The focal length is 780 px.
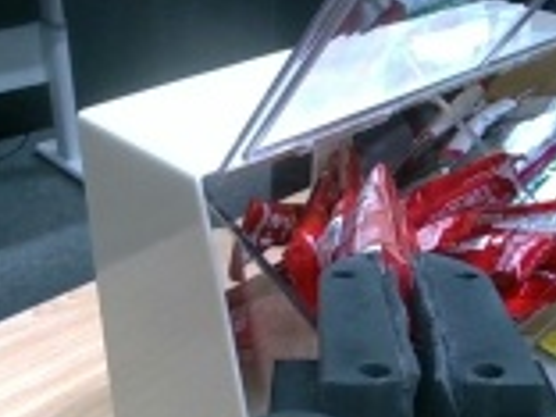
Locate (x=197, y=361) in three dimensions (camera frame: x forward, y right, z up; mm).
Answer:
(266, -27, -53)

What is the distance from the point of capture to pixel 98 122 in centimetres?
26.1

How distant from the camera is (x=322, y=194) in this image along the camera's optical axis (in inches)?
11.22

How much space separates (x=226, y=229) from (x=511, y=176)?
0.118 metres

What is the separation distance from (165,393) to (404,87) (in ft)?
0.473

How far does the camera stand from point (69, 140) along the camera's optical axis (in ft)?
6.848

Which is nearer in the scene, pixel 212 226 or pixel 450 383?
pixel 450 383

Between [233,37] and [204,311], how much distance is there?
238.9 cm

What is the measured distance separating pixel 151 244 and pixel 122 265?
26 mm

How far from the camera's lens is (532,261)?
25.4 cm

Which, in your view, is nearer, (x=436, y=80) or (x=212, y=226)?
(x=212, y=226)

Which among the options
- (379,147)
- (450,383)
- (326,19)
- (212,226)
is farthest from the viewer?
(379,147)

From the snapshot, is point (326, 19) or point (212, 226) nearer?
point (326, 19)

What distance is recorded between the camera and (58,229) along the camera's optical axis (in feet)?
6.126

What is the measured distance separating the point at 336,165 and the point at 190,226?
8.1cm

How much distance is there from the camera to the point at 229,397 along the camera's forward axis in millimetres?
258

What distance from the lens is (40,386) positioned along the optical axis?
0.505 metres

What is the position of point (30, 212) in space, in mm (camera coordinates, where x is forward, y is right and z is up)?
(1936, -604, -13)

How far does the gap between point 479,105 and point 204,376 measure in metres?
0.192

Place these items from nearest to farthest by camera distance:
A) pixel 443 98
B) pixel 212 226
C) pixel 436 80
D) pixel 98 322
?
pixel 212 226 < pixel 436 80 < pixel 443 98 < pixel 98 322

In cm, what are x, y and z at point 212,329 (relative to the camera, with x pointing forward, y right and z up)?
(25.2, -2.1, -4.0)

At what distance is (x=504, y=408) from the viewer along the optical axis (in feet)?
0.245

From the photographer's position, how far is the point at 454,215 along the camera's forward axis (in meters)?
0.269
